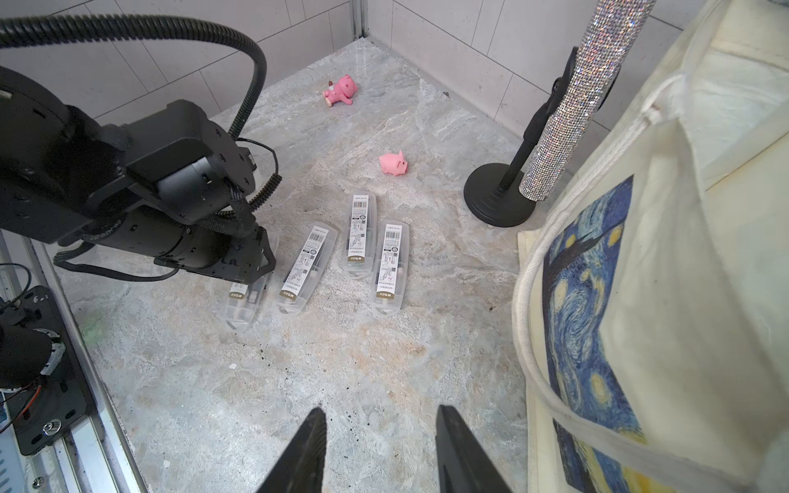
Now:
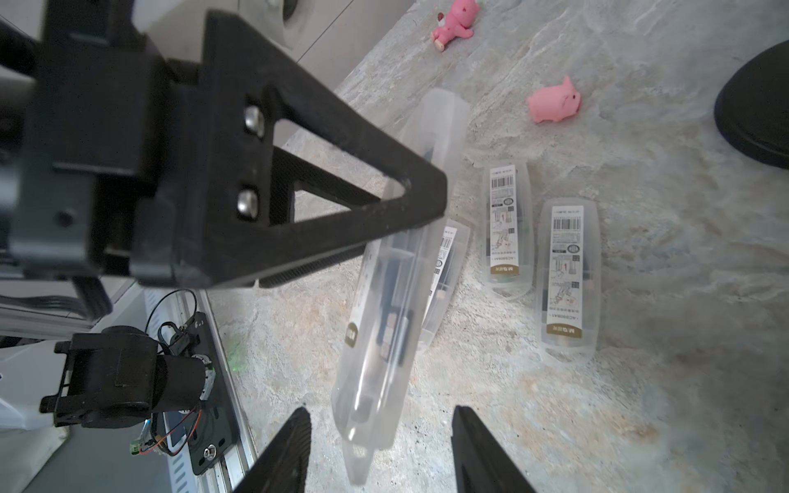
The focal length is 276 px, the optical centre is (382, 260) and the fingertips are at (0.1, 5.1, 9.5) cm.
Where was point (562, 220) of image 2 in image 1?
[391, 232]
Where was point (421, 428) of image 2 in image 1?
[290, 368]
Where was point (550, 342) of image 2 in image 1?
[378, 302]
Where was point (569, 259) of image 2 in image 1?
[392, 254]
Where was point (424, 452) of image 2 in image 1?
[291, 385]
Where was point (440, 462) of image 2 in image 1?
[302, 389]
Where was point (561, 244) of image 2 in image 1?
[389, 246]
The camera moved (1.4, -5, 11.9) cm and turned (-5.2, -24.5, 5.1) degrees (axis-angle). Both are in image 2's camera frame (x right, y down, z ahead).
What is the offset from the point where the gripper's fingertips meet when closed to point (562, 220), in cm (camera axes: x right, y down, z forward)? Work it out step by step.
Match in image 1: (391, 232)
Lens distortion: small
Corrected for the turn = (391, 232) rotated by (5.2, 24.5, -5.1) degrees = (516, 195)
Shift in x = 516 - 562 = -46 px
Pixels from centre = 516 - 382 = 134 px
Depth = (focal length × move right - pixels from centre × move ahead) / shift = (276 × 1.4 - 134 × 11.9) / (-46) = (386.4 - 1594.6) / (-46) = -1208.2 / (-46) = 26.3 cm
Right of the camera ≈ 17.2 cm
Down from the camera ≈ -3.6 cm
Offset = (right, down, depth) - fingertips = (17.2, -3.6, 26.3) - (0.1, 5.1, 9.5) = (17.1, -8.7, 16.8) cm
Between the fingers? no
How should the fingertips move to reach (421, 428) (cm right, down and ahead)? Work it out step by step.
Match in image 1: (290, 368)
Lens distortion: small
Corrected for the turn = (290, 368) rotated by (5.2, 24.5, -5.1) degrees = (420, 338)
Shift in y = 338 - 428 = -90 px
Pixels from centre = 338 - 260 = 78 px
Depth = (focal length × move down - pixels from centre × move ahead) / shift = (276 × (-5) - 78 × 11.9) / (-90) = (-1380 - 928.2) / (-90) = -2308.2 / (-90) = 25.6 cm
Right of the camera ≈ 3.6 cm
Down from the camera ≈ 14.4 cm
Offset = (right, down, depth) - fingertips = (3.6, 14.4, 25.6) - (0.1, 5.1, 9.5) = (3.5, 9.3, 16.1) cm
Between the fingers? no
